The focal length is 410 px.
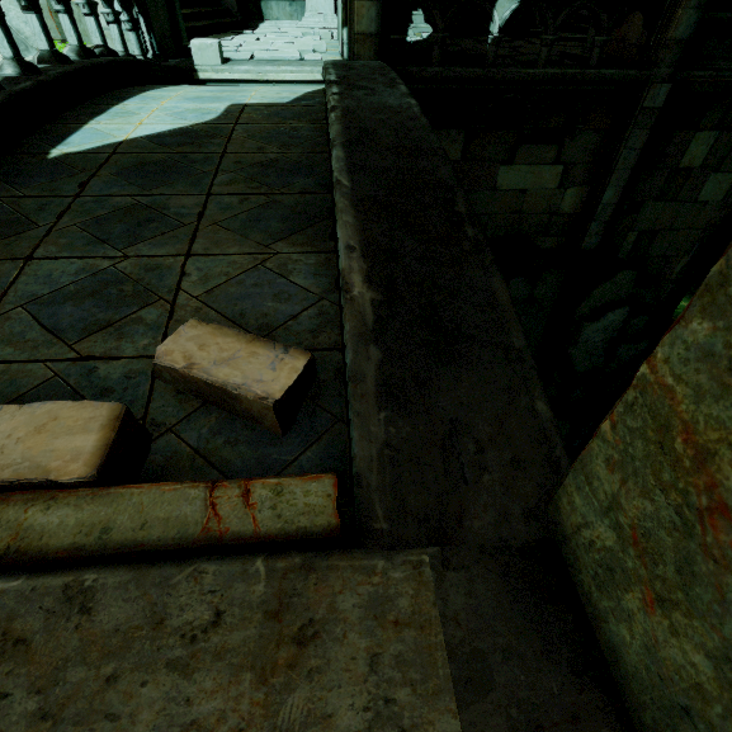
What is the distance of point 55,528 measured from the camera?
50.4 inches

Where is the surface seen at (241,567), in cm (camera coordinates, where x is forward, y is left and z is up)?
(123, 38, -62)

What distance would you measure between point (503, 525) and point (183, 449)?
131 cm

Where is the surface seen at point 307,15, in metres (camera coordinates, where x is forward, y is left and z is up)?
(11.11, 1.60, 9.46)

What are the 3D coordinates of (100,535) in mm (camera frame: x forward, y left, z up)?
(1267, 838, -537)

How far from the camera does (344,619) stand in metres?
1.14

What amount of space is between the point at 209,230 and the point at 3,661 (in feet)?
7.60

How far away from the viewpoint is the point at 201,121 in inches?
160

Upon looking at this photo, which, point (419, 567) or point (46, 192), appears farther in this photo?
point (46, 192)

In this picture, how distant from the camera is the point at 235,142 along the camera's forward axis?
3.67 metres

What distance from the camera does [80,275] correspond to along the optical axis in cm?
232

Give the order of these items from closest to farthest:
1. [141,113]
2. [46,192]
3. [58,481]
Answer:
[58,481]
[46,192]
[141,113]

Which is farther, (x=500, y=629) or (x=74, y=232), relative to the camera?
(x=74, y=232)

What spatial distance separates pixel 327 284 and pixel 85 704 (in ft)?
6.39

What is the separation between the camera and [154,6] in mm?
7604

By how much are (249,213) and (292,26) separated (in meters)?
11.9

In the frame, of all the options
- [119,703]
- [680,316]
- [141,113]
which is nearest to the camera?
[680,316]

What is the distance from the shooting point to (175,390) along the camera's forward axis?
6.22ft

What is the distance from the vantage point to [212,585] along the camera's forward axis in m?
1.19

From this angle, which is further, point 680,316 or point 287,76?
point 287,76

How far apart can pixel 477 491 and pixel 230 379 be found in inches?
42.9

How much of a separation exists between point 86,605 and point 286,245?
6.73 feet

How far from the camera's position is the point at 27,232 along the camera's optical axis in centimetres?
257
